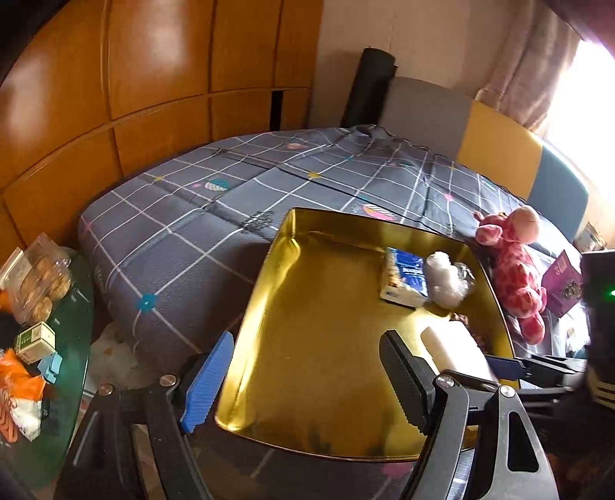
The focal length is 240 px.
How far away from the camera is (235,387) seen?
16.7cm

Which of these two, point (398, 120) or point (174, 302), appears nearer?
point (174, 302)

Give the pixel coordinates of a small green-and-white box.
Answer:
[37,340]

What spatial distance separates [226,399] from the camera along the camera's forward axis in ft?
0.481

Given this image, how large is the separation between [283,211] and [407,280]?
23.1 cm

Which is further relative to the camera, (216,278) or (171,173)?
(171,173)

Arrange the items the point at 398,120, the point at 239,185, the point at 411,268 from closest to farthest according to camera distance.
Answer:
the point at 411,268, the point at 239,185, the point at 398,120

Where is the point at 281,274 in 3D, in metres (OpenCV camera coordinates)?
(-0.029, 0.008, 0.281)

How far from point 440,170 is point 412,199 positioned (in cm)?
31.4

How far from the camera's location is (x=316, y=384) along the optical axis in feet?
0.636

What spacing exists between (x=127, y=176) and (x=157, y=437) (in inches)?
30.09

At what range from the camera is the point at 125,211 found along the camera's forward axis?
1.163 feet

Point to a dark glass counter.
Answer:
(73, 327)

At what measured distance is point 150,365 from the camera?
18.4 cm

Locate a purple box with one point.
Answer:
(563,283)

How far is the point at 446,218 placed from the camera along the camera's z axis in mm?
432

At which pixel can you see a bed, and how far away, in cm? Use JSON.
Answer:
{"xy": [173, 246], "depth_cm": 29.9}

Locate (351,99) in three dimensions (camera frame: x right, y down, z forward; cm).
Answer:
(22.5, -81.8, 91.5)

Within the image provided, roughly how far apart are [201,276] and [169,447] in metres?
0.247

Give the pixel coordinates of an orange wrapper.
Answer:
(19, 379)

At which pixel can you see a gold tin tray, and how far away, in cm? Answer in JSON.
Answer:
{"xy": [269, 308], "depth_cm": 24.7}

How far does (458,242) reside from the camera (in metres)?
0.295

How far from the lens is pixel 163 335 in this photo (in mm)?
208
